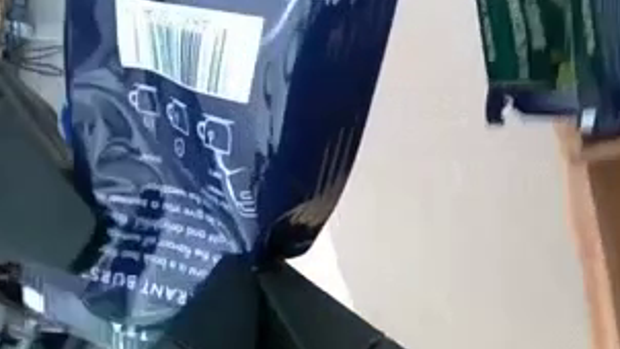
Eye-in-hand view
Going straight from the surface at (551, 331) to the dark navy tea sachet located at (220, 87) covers 23.1cm.
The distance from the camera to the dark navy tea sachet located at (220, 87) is 9.8cm.
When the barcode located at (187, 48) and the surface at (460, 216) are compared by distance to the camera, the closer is the barcode located at (187, 48).
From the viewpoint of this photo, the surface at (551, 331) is 28.7cm away.
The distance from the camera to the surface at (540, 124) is 29.7cm.
